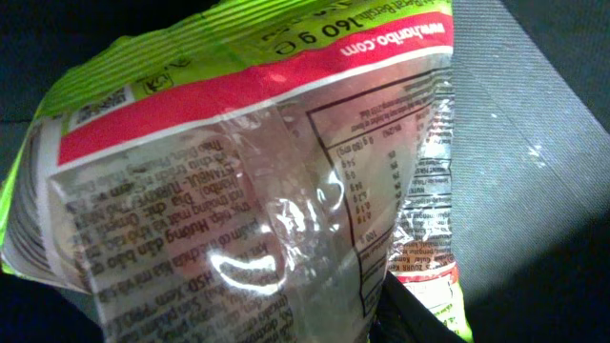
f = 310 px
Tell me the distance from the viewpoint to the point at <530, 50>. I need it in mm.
96 millimetres, roughly.
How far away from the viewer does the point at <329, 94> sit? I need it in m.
0.070 metres from the camera.
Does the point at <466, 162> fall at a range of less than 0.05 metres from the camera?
No
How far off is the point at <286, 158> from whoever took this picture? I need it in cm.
Depth: 6.7 centimetres.
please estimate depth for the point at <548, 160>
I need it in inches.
Approximately 4.1 inches.
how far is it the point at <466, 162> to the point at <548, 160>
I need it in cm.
Around 2.7 centimetres.
